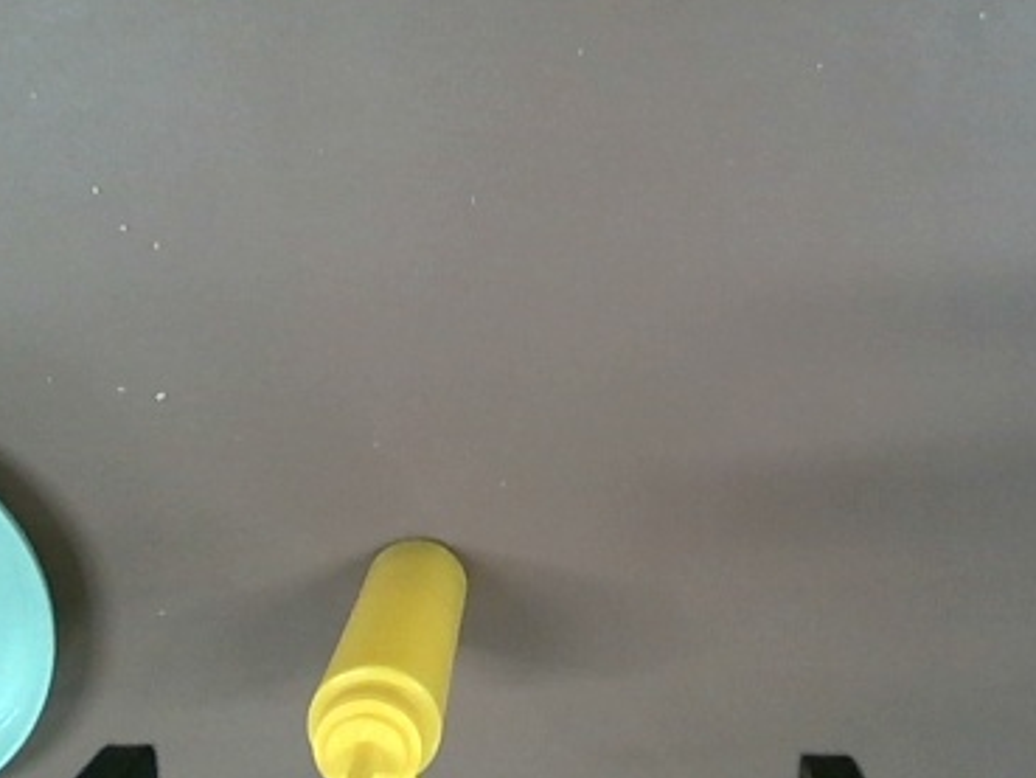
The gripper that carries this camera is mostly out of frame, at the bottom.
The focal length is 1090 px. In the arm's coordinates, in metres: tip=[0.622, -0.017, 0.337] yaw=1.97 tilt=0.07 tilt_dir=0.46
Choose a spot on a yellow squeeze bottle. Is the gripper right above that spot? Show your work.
Yellow squeeze bottle: pixel (380, 697)
Going straight down, the gripper lands at: (524, 371)
Offset right in the image ≈ -0.049 m
Offset up in the image ≈ -0.089 m
Image right, in the arm's axes = (cos(yaw), sin(yaw)) = (cos(1.97), sin(1.97)) = (-0.389, 0.921)
Image up, in the arm's axes = (-sin(yaw), cos(yaw)) = (-0.921, -0.389)
Move = offset right · image right + offset up · image up = -0.049 · (-0.389, 0.921) + (-0.089) · (-0.921, -0.389) = (0.101, -0.011) m
Target = tip + move = (0.622, -0.017) + (0.101, -0.011) = (0.723, -0.028) m
Length of the move = √(0.101² + (-0.011)²) = 0.102 m
Lined up (within 0.02 m)? 0.102 ≥ 0.02, so no
